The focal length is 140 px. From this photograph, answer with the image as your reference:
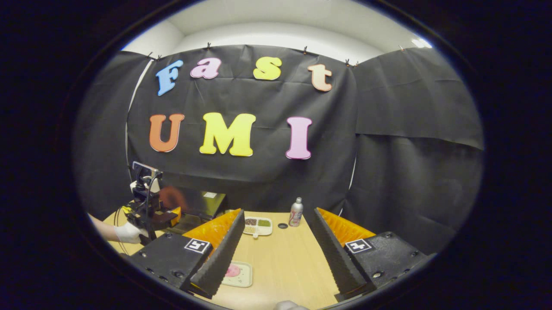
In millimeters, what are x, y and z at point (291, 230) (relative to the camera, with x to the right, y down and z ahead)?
(69, 423, 604)

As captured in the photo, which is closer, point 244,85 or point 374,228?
point 374,228

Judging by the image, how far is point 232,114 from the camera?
814 mm

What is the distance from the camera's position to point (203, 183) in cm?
78.9

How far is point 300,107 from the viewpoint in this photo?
0.87 m

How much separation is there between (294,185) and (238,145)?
0.47 metres

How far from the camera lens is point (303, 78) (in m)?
0.85

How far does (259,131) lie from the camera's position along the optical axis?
2.775 ft

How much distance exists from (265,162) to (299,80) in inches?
28.58

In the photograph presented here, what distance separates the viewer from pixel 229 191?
0.84 m

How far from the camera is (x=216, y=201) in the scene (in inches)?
20.44

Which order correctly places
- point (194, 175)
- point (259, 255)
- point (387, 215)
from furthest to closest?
1. point (194, 175)
2. point (387, 215)
3. point (259, 255)

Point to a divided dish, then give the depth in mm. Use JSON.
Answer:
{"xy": [257, 226], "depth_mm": 611}

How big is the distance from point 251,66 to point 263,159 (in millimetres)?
787

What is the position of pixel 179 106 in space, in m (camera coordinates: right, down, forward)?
(-0.688, -0.409, 0.708)

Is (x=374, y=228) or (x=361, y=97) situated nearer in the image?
(x=374, y=228)

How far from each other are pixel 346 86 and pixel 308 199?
1066 mm

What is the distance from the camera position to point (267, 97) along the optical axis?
0.84 m

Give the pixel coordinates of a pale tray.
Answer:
[236,274]

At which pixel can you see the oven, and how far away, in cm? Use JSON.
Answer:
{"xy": [196, 202], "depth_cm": 48.0}
